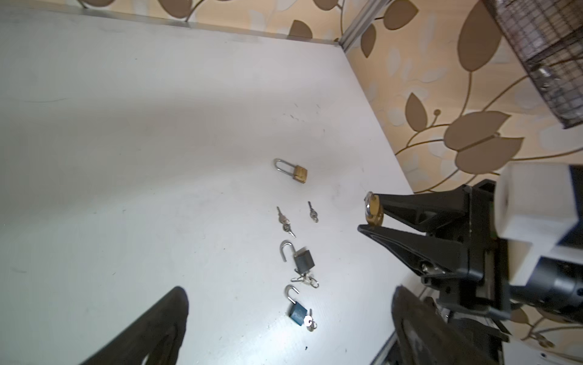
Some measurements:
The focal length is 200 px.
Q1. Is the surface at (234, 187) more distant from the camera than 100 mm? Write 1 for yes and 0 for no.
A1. 1

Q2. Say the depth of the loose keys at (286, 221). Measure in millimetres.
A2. 382 mm

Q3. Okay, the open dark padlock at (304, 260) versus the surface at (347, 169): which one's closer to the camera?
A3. the open dark padlock at (304, 260)

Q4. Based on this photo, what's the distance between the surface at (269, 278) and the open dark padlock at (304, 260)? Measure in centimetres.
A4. 6.9 cm

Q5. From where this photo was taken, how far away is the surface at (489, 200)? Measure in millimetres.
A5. 164 mm

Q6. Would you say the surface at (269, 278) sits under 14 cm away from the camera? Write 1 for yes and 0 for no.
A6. 0

